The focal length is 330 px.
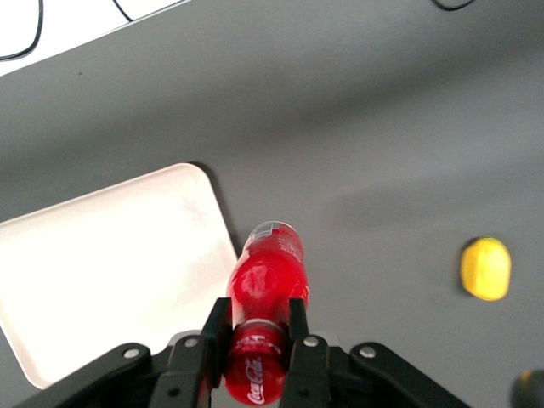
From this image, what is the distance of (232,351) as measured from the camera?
125 mm

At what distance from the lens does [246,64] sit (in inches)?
16.23

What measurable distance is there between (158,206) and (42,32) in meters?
0.263

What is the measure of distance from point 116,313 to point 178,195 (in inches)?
8.04

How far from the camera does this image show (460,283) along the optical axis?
455mm

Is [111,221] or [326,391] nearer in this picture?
[326,391]

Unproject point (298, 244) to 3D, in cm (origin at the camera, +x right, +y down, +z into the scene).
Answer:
(1.6, 2.9, 23.5)

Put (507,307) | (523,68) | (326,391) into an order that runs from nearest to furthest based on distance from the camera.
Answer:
1. (326,391)
2. (523,68)
3. (507,307)

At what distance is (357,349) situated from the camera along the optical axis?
102mm

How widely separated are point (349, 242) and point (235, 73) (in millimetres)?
269

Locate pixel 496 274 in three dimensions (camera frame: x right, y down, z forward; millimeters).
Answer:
(277, 89, 407)

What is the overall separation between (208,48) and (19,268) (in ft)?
1.360

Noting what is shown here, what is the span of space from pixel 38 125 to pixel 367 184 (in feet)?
1.466

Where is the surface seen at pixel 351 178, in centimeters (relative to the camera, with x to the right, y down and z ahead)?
(10.0, -3.5, 43.3)

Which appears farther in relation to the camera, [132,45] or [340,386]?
[132,45]

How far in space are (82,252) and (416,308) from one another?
1.590ft

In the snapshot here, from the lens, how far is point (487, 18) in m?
0.392

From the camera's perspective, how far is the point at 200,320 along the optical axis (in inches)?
18.82

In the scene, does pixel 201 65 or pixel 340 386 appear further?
pixel 201 65

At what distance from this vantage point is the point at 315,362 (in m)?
0.095

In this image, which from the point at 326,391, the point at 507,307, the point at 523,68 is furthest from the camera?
the point at 507,307

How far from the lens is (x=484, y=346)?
0.471 m

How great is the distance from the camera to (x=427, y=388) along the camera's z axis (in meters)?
0.084
